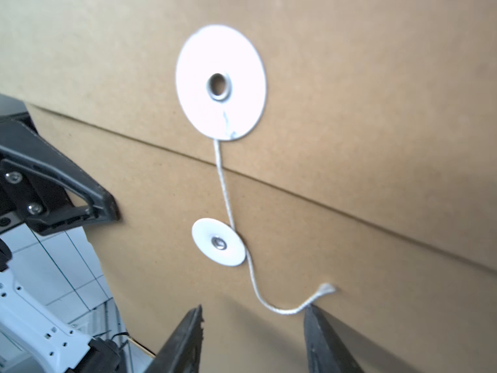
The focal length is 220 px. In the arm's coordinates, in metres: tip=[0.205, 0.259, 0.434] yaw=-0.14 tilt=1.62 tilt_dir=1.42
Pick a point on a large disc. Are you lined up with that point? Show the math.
Large disc: pixel (220, 83)
Spot straight below the gripper: (253, 319)
Error right in the picture ≈ 0.004 m
Error up in the picture ≈ 0.003 m
Picture right, in the arm's axes = (cos(yaw), sin(yaw)) = (cos(-0.14), sin(-0.14)) = (0.990, -0.140)
Picture up, in the arm's axes = (-sin(yaw), cos(yaw)) = (0.140, 0.990)
Move = error right * picture right + error up * picture up = 0.004 * (0.990, -0.140) + 0.003 * (0.140, 0.990) = (0.004, 0.002) m
New position = tip + move = (0.205, 0.259) + (0.004, 0.002) = (0.209, 0.261) m
Distance to move = sqrt(0.004^2 + 0.002^2) = 0.004 m
Lined up (within 0.02 m)? 0.004 < 0.02, so yes
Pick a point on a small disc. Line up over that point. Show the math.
Small disc: pixel (219, 247)
Spot straight below the gripper: (253, 319)
Error right in the picture ≈ -0.012 m
Error up in the picture ≈ 0.015 m
Picture right, in the arm's axes = (cos(yaw), sin(yaw)) = (cos(-0.14), sin(-0.14)) = (0.990, -0.140)
Picture up, in the arm's axes = (-sin(yaw), cos(yaw)) = (0.140, 0.990)
Move = error right * picture right + error up * picture up = -0.012 * (0.990, -0.140) + 0.015 * (0.140, 0.990) = (-0.010, 0.017) m
New position = tip + move = (0.205, 0.259) + (-0.010, 0.017) = (0.195, 0.276) m
Distance to move = sqrt((-0.010)^2 + 0.017^2) = 0.01972 m
Lined up to begin with (within 0.02 m)? 0.01972 < 0.02, so yes
